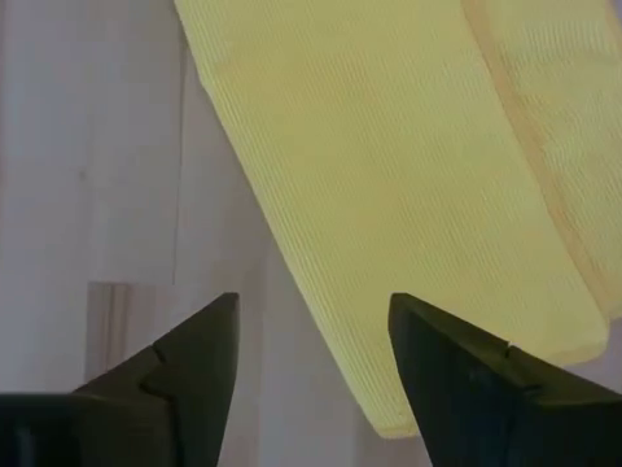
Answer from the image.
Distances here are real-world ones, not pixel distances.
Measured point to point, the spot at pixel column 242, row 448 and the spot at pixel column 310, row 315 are 70 mm apart.
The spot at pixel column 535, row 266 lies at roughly 182 mm from the camera.
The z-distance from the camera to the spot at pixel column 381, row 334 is 183 mm.
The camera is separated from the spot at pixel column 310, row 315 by 192 mm.
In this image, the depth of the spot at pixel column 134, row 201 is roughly 195 mm.
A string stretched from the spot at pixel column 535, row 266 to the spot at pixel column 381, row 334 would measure 69 mm.
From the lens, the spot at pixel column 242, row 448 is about 192 mm away.
